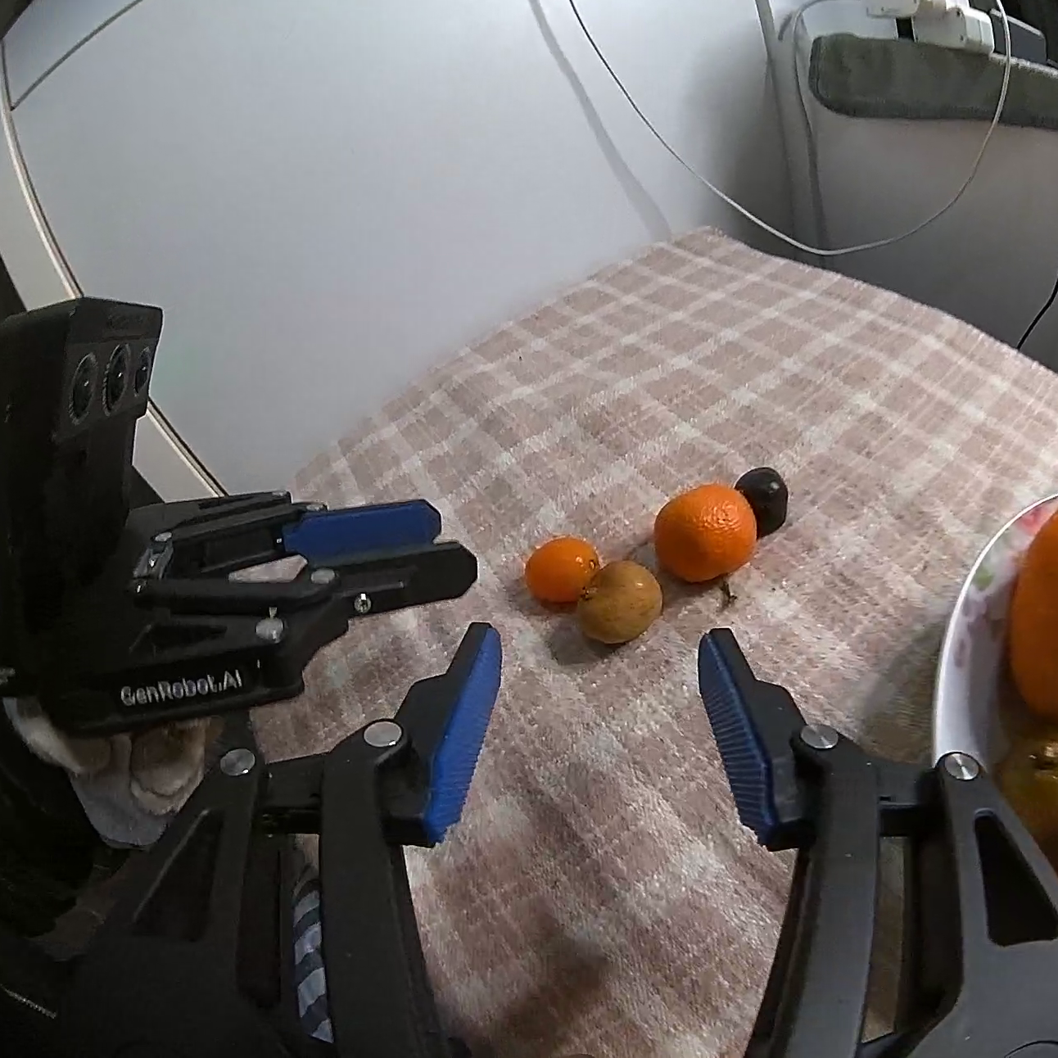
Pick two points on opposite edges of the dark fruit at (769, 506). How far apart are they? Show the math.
Real span ≈ 2.5 cm
Endpoints: (752, 469), (779, 528)
Apparent span = √((779 - 752)² + (528 - 469)²) = 65 px
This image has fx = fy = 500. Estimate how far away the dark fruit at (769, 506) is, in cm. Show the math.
Depth = focal length · real span / apparent span = 500 · 2.5 / 65 = 19.2 cm
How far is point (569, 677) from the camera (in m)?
0.17
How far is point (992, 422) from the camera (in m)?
0.19
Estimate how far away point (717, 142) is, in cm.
37.1
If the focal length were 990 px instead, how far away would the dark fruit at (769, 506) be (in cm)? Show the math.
Depth = focal length · real span / apparent span = 990 · 2.5 / 65 = 38.1 cm
